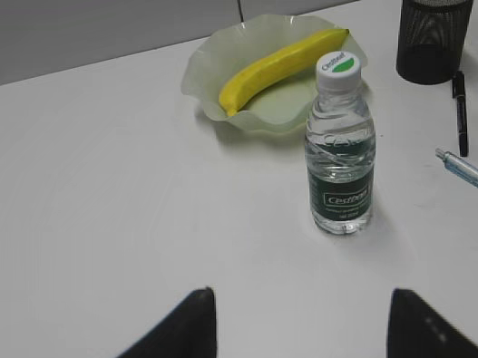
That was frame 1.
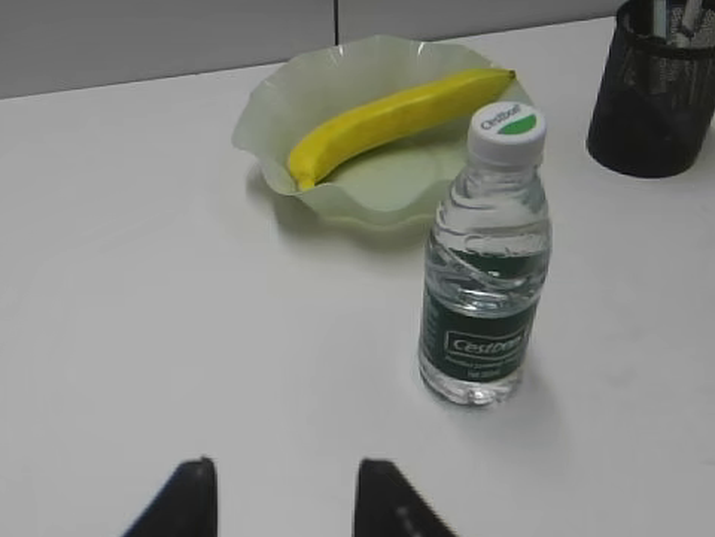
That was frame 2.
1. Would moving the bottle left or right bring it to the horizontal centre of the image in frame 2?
Left.
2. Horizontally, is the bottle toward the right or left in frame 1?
Right.
